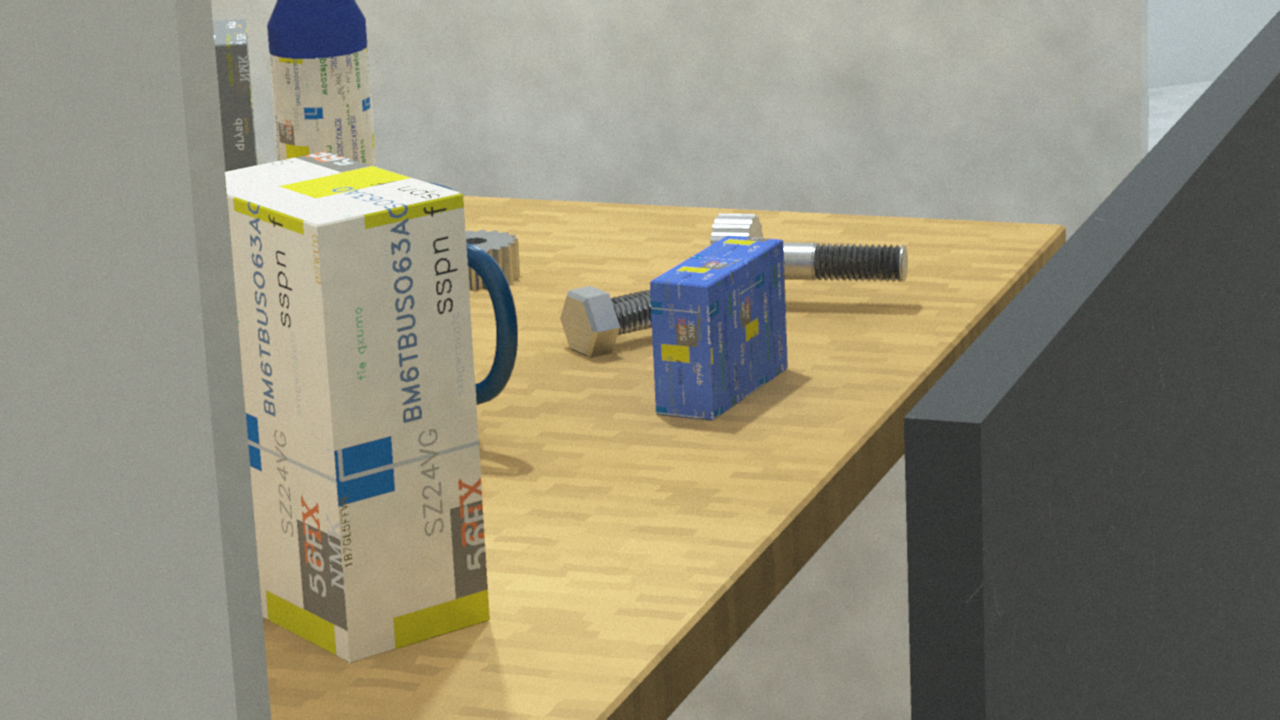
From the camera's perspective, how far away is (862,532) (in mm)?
2164

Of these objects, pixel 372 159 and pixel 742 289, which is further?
pixel 372 159

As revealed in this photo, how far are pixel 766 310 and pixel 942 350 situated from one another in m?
0.103

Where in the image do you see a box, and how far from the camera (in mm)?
(718, 327), 1586 mm

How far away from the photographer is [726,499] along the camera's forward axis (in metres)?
1.486

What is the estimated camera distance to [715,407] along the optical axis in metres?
1.591

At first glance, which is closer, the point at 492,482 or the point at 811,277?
the point at 492,482

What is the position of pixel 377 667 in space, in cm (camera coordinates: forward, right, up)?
(131.7, -10.2, -11.9)

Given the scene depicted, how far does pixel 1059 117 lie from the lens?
2.039 m

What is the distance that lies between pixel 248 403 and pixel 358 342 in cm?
7.4

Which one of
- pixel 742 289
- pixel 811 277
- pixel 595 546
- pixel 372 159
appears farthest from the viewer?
pixel 372 159

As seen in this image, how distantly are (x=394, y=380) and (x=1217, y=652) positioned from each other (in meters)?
0.335

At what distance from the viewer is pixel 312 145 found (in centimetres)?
197.5

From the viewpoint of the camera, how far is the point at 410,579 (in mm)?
1331

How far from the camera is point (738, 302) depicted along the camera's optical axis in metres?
1.604

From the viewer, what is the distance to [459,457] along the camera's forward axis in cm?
133.3

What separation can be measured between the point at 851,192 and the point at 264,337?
32.70 inches

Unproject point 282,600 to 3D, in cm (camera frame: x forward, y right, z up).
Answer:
(135.6, -14.2, -9.6)
